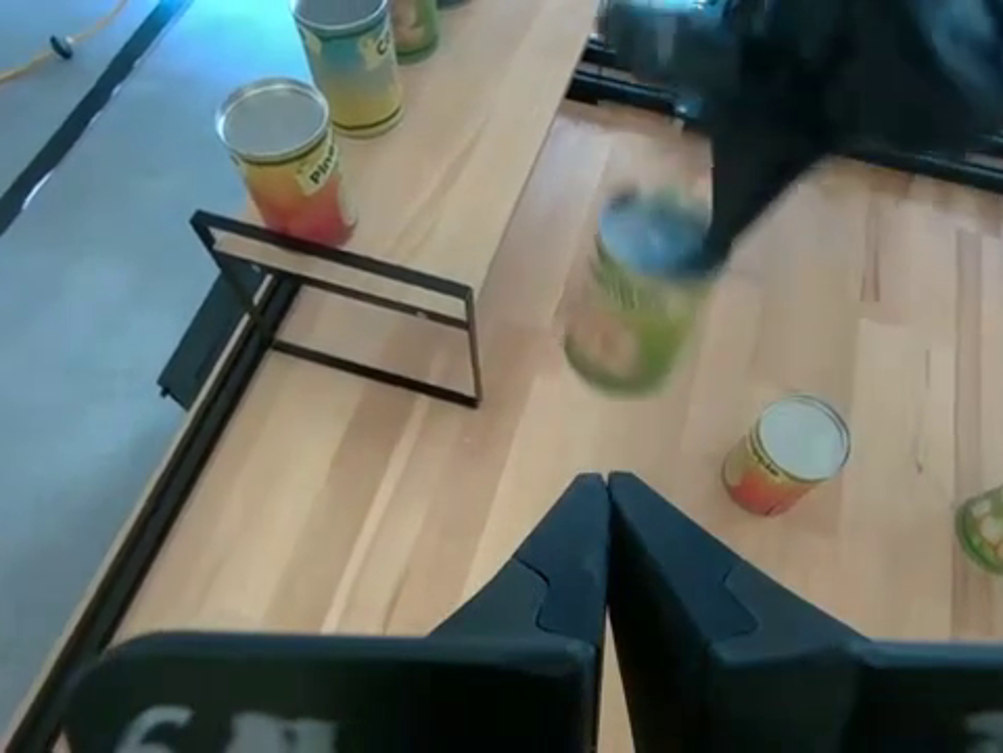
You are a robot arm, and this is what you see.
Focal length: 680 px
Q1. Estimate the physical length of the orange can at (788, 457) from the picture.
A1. 108 millimetres

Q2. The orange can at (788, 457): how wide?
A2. 58 millimetres

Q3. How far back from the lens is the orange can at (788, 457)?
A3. 486 millimetres

